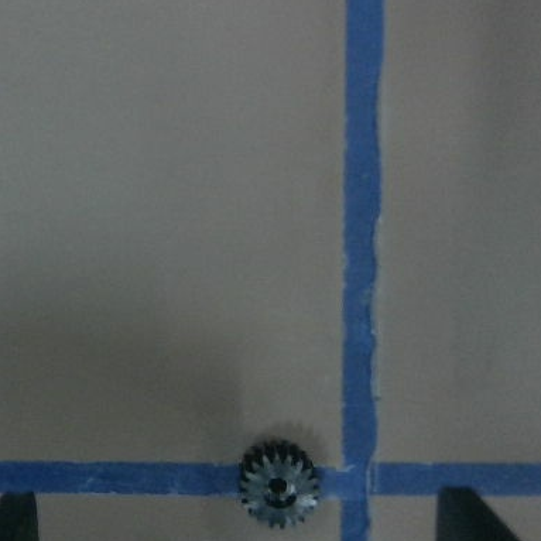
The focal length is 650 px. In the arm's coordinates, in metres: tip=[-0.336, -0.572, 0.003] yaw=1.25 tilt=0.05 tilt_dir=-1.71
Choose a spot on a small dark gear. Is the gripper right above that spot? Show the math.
Small dark gear: pixel (280, 483)
Where the gripper would land: (230, 471)
Error right in the image ≈ 0.013 m
Error up in the image ≈ -0.002 m
Image right, in the arm's axes = (cos(yaw), sin(yaw)) = (cos(1.25), sin(1.25)) = (0.315, 0.949)
Image up, in the arm's axes = (-sin(yaw), cos(yaw)) = (-0.949, 0.315)
Move = error right * image right + error up * image up = 0.013 * (0.315, 0.949) + (-0.002) * (-0.949, 0.315) = (0.006, 0.012) m
Goal = tip + move = (-0.336, -0.572) + (0.006, 0.012) = (-0.330, -0.560) m
Length of the move = sqrt(0.006^2 + 0.012^2) = 0.013 m
Lined up (within 0.02 m)? 0.013 < 0.02, so yes
